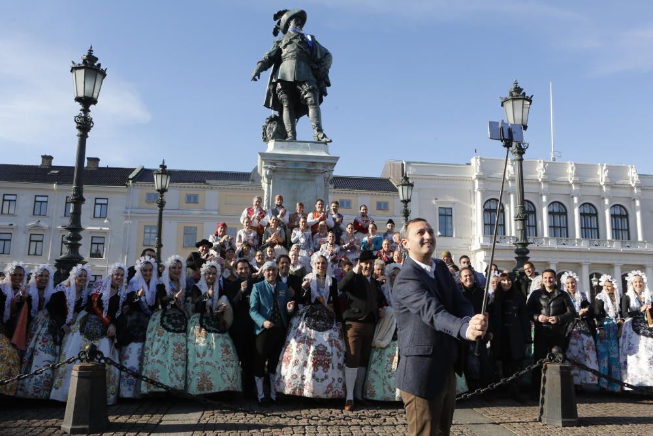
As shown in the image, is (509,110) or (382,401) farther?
(509,110)

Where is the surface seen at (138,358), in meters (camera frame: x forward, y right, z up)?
(6.76, -2.40, -1.79)

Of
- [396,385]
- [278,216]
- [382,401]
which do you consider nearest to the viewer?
[396,385]

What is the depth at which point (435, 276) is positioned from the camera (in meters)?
3.46

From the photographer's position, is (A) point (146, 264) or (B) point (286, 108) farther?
(B) point (286, 108)

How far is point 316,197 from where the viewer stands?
12195mm

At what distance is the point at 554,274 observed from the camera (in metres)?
7.81

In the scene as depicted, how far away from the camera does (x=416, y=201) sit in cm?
4600

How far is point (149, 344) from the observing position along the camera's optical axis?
6723mm

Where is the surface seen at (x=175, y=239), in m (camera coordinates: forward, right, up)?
(44.66, -12.66, -1.81)

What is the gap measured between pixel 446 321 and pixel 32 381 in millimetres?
5779

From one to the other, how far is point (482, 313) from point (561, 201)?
1983 inches

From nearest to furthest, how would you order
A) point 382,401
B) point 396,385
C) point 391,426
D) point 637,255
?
point 396,385 < point 391,426 < point 382,401 < point 637,255

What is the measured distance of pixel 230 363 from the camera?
6.77 metres

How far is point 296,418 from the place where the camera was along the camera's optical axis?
604 cm

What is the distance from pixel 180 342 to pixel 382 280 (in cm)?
281

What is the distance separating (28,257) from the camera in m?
42.9

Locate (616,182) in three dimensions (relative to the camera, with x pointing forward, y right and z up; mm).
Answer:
(49312, 26960, 3275)

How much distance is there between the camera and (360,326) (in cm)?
668

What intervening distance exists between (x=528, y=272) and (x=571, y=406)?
4.52 metres

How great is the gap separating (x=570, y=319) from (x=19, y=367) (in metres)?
7.40

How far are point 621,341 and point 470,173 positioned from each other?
133ft
